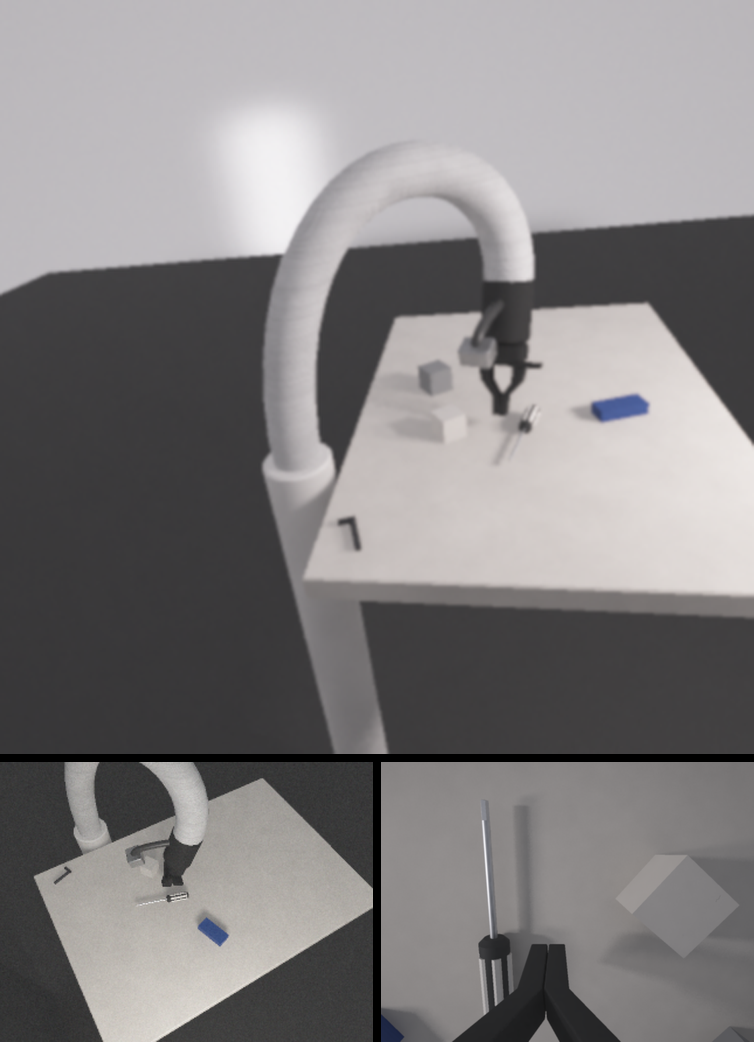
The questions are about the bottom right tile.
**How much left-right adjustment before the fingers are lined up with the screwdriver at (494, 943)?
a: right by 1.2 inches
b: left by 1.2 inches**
b: left by 1.2 inches

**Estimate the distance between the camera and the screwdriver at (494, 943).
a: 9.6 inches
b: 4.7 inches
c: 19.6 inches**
b: 4.7 inches

